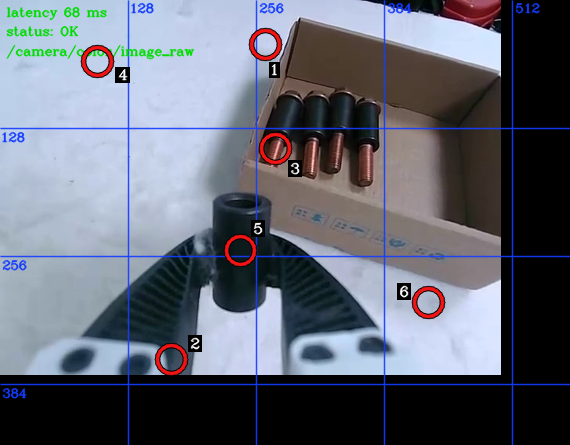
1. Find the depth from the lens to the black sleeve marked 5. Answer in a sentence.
The distance from the camera to the black sleeve marked 5 is 0.116 m.
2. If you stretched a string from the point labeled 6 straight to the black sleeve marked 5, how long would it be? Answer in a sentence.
The estimated distance from the black sleeve marked 5 to the point labeled 6 is 0.129 m.
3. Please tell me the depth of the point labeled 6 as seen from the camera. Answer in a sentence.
The distance between the lens and the point labeled 6 is 0.191 m.
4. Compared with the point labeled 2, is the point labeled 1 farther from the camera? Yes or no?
yes
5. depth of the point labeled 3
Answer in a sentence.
The point labeled 3 has a depth from the camera of 0.224 m.
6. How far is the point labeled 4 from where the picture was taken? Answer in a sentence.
Relative to the camera, the point labeled 4 sits at a depth of 0.271 m.
